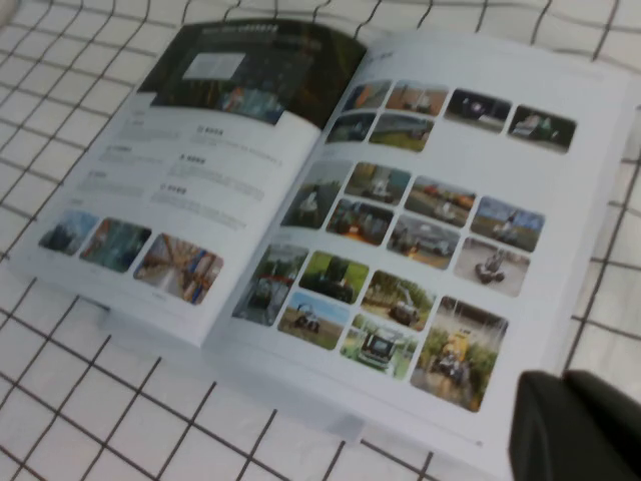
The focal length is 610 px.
The range from the camera to the point at (581, 63) is 45.6 cm.
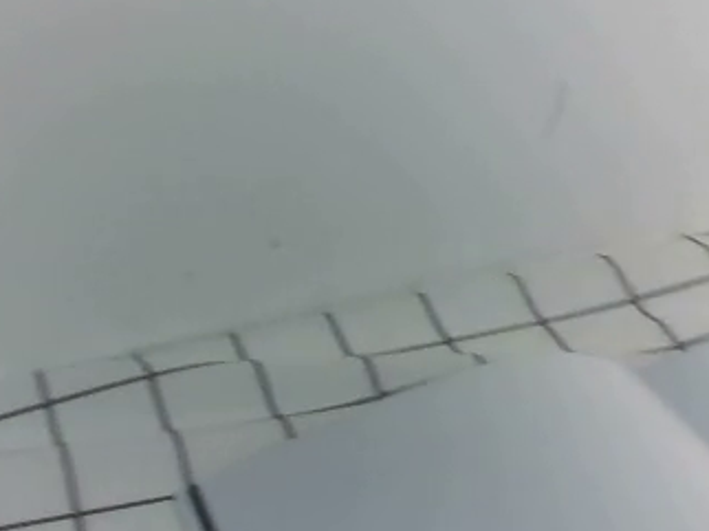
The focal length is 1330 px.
The range from the camera to the point at (100, 190) is 56.3 cm.
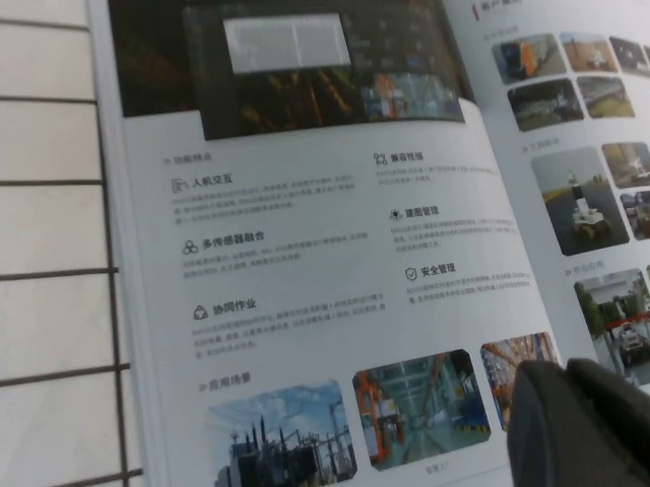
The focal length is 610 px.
The range from the camera to the point at (317, 431) is 25.5 cm.
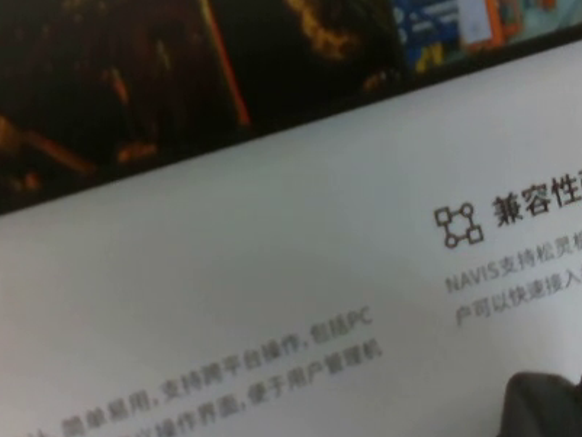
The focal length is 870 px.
The range from the camera to the point at (83, 386) is 10.4 cm.
